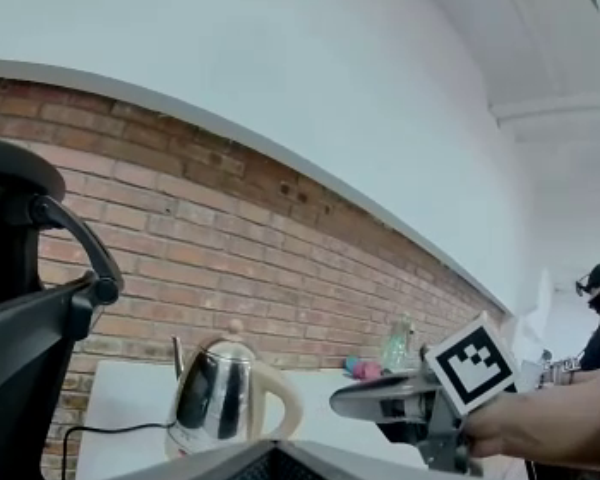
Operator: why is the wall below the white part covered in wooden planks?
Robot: it's not wooden planks, that part of the wall is brick.
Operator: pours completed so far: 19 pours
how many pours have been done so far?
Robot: 19 pours
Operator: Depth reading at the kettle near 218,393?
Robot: Around 30.6 centimetres
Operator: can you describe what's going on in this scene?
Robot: a shiny kettle sits on a white table beside a brick wall, with part of a black chair on the left. on the right, someone's hand is by a device with a black and white square marker on it, and there are a few colourful items further back on the table.
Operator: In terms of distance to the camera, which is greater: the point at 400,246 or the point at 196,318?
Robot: The point at 400,246
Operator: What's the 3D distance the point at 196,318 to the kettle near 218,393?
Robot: Around 44.6 centimetres
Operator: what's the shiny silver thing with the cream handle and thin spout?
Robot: it's a kettle.
